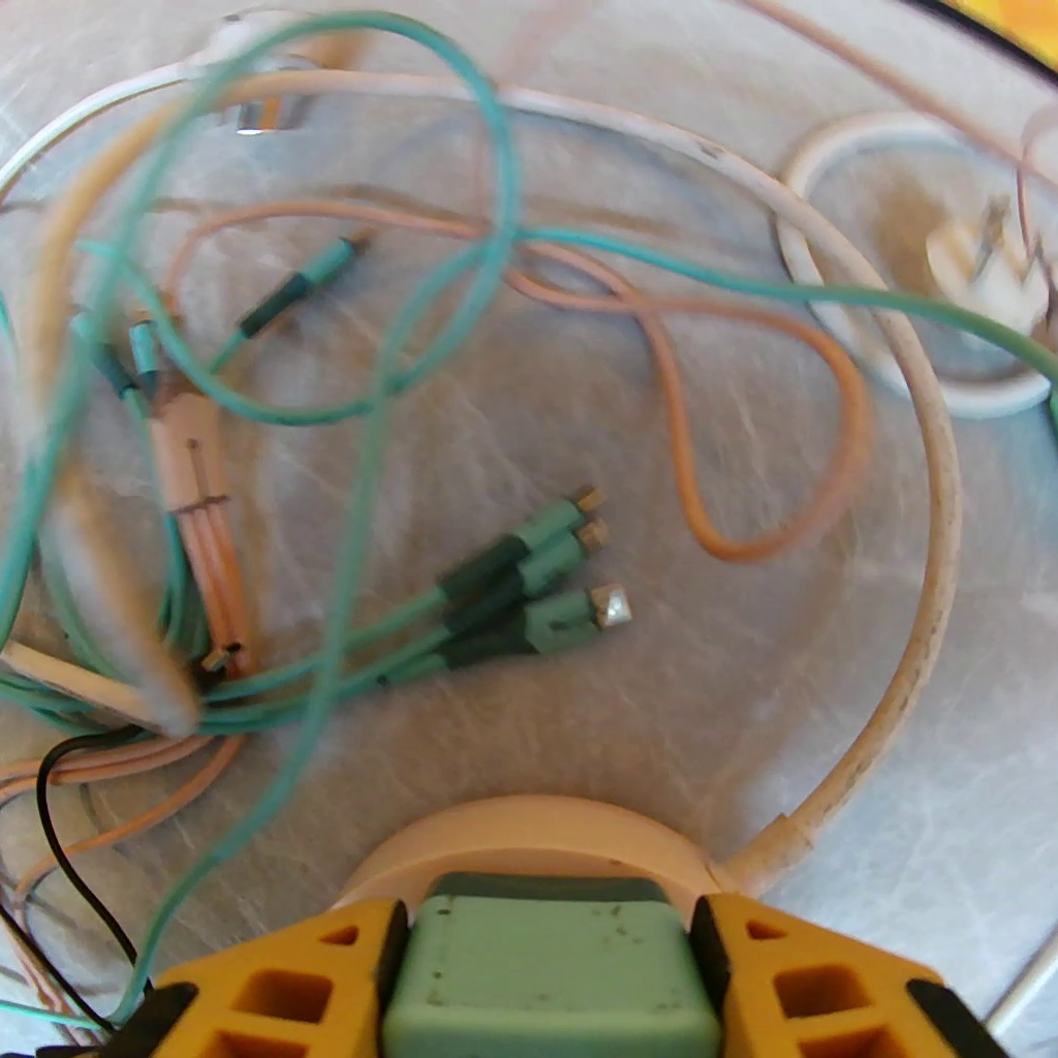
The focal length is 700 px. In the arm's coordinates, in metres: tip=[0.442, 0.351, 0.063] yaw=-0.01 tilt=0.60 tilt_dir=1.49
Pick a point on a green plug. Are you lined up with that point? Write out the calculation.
Green plug: at (536, 994)
Spot straight below the gripper: (545, 912)
Gap right in the image ≈ -0.003 m
Gap up in the image ≈ -0.001 m
Image right, in the arm's axes = (cos(yaw), sin(yaw)) = (cos(-0.01), sin(-0.01)) = (1.000, -0.010)
Image up, in the arm's axes = (-sin(yaw), cos(yaw)) = (0.010, 1.000)
Move = gap right × image right + gap up × image up = -0.003 × (1.000, -0.010) + (-0.001) × (0.010, 1.000) = (-0.003, -0.001) m
New position = tip + move = (0.442, 0.351) + (-0.003, -0.001) = (0.439, 0.350) m
Distance to move = √((-0.003)² + (-0.001)²) = 0.003 m
Lined up (within 0.02 m)? 0.003 < 0.02, so yes
